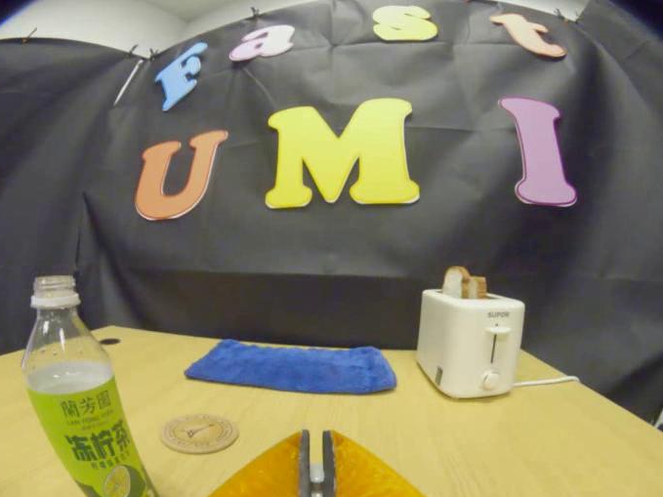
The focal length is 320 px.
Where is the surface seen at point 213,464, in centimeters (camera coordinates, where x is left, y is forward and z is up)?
(11.3, 20.9, -22.5)

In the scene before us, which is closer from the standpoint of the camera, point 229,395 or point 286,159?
point 229,395

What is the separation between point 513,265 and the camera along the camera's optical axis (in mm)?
580

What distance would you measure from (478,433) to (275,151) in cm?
78.3

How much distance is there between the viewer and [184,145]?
849mm

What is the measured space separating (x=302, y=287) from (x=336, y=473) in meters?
0.59

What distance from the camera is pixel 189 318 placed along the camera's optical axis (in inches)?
28.99

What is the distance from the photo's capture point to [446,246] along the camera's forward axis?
0.62m

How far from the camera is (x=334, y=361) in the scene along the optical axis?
1.677ft

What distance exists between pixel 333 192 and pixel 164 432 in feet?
2.01

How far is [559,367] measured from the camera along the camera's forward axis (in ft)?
1.70

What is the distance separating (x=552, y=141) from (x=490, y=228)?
30.7 centimetres

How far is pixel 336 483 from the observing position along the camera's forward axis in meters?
0.08

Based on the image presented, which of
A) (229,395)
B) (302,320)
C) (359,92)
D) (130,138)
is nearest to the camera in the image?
(229,395)

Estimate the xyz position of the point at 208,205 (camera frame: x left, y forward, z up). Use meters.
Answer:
(0.322, 0.776, 0.139)

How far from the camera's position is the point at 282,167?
74.7 centimetres

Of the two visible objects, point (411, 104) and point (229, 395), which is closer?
point (229, 395)

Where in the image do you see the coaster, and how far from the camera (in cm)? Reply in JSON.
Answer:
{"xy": [198, 433], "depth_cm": 26.2}
